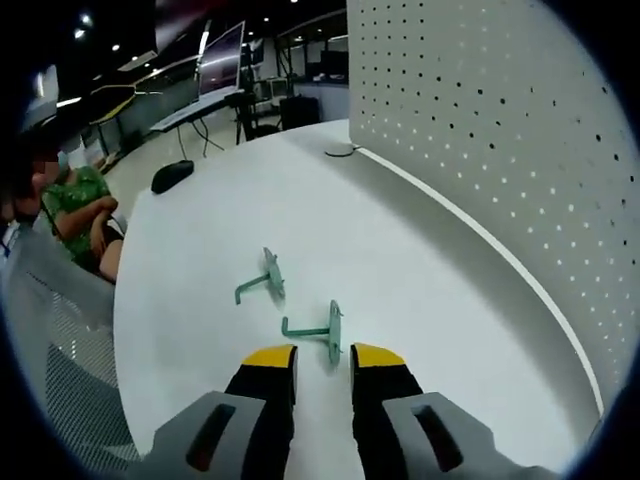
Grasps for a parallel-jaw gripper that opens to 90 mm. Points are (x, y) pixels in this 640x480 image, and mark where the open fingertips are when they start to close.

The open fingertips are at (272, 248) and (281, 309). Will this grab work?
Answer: Yes

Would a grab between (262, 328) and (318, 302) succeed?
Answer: No

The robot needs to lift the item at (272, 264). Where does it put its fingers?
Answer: [[259, 280], [294, 270]]

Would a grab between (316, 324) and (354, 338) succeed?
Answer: Yes

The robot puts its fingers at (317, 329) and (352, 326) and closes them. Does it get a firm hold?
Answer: Yes

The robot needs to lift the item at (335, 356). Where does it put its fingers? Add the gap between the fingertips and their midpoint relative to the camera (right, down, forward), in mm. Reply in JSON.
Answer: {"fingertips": [[295, 310], [377, 349]], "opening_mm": 65, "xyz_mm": [8, 58, 138]}

